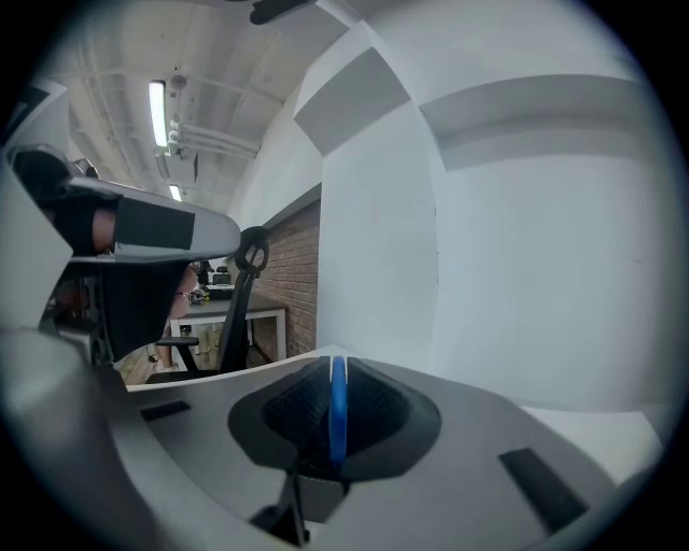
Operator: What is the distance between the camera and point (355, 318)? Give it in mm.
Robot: about 438 millimeters
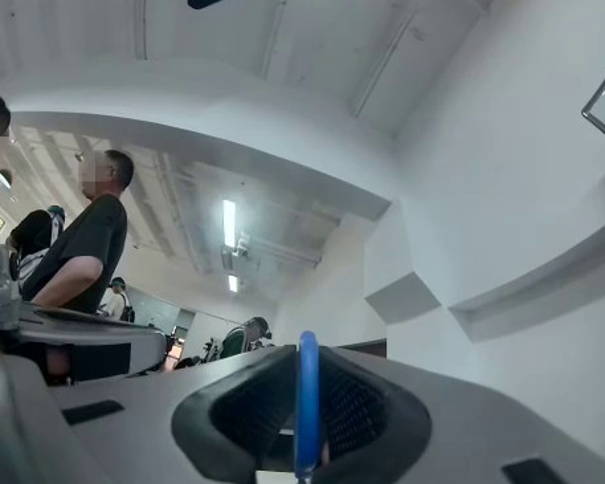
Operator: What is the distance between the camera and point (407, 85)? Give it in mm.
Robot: about 1322 millimeters
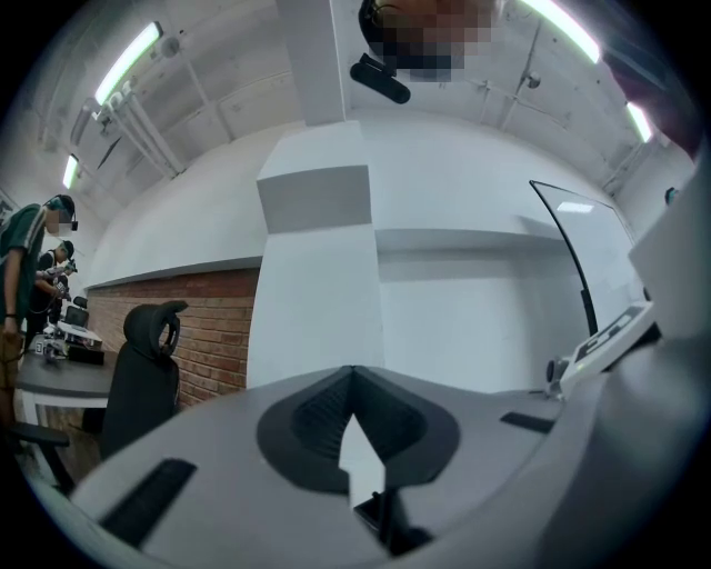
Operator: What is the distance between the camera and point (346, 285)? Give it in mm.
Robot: about 495 millimeters
